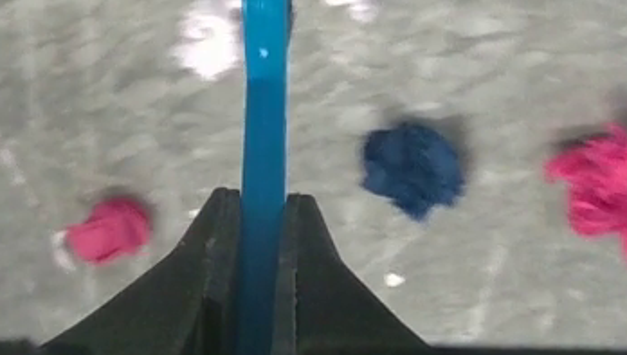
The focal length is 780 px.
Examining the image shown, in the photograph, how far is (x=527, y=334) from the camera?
1.393ft

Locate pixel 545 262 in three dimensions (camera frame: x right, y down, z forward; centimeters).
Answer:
(11.3, 4.1, 39.1)

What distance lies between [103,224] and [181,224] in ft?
0.13

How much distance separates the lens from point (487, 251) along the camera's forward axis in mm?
391

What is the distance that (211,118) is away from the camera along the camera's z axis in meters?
0.36

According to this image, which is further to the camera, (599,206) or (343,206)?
(343,206)

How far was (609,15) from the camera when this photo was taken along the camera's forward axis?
306 millimetres

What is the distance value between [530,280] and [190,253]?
320 mm

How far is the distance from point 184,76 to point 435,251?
151 millimetres

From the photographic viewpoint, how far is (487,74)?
0.33m

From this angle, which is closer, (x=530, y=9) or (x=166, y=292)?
(x=166, y=292)

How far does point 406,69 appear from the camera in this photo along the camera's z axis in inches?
13.05

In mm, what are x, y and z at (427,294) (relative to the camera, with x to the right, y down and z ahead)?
(59, 60, 414)

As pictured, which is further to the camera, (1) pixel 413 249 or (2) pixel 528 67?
(1) pixel 413 249

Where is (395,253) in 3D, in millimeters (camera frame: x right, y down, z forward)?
(41, 37, 398)

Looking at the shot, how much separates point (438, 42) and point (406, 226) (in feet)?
0.34

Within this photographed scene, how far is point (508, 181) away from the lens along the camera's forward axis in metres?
0.36

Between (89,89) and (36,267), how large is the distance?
0.13m

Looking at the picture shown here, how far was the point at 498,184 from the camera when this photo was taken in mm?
364

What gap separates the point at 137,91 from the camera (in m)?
0.35

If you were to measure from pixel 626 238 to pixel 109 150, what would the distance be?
0.799 feet

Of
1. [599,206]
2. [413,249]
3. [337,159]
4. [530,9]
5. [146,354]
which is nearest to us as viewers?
[146,354]

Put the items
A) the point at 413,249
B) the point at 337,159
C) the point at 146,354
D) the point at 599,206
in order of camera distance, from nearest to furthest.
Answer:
the point at 146,354 → the point at 599,206 → the point at 337,159 → the point at 413,249
